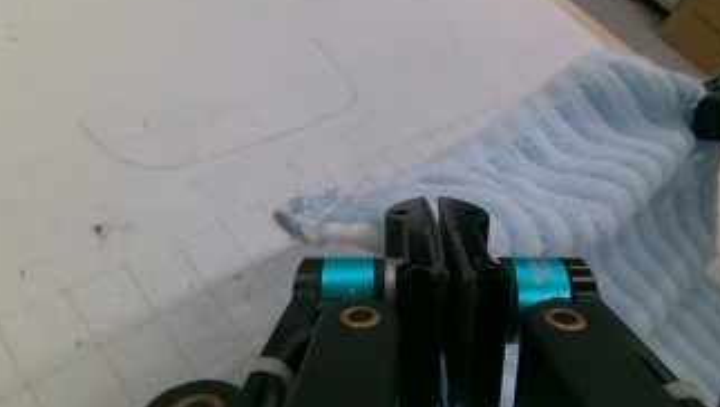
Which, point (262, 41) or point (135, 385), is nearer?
point (135, 385)

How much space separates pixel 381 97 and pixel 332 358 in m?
0.247

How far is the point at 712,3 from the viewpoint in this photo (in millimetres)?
2537

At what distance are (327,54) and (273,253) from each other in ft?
0.501

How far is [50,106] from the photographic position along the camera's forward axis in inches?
8.26

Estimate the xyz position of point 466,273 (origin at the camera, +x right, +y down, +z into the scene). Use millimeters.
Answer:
(18, 12, 79)

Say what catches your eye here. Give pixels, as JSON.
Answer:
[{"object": "towel", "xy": [582, 162]}]

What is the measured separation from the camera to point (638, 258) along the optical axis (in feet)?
0.739

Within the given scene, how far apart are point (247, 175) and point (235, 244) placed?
1.51 inches

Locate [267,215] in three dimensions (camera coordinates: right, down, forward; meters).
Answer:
(-0.040, 0.005, 0.211)

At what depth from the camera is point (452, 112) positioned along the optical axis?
311 millimetres

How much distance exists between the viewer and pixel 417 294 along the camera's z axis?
0.080 meters

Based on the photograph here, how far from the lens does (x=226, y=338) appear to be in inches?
6.78

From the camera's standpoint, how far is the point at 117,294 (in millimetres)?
170

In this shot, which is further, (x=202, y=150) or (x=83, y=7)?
(x=83, y=7)

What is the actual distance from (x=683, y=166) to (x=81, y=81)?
0.286 metres

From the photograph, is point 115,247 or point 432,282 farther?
point 115,247

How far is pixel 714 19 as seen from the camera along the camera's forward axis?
100.37 inches
